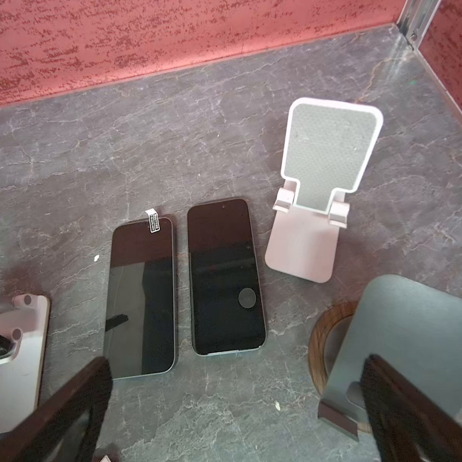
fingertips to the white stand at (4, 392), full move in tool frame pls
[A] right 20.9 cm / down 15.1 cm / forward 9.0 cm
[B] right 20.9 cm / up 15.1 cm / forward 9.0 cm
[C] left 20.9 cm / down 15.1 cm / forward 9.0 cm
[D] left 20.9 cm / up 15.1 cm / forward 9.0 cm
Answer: C
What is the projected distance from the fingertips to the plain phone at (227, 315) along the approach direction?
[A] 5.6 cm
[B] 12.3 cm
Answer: B
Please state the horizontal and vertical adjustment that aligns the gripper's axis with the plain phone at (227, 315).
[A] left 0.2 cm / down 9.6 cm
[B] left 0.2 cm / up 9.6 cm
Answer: A
